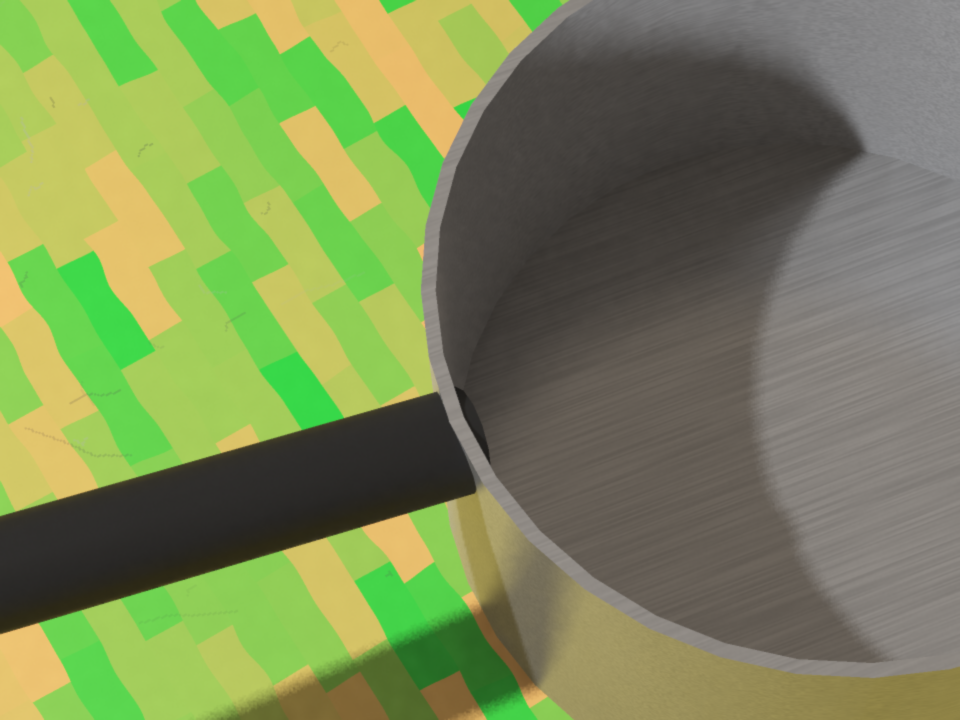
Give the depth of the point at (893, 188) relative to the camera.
about 0.752 m
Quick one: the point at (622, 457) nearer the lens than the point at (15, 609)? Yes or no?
no
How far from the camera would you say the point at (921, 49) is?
about 0.711 m
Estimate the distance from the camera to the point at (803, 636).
about 0.707 m
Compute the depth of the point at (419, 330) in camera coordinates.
about 0.743 m
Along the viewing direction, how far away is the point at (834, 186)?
about 0.753 m
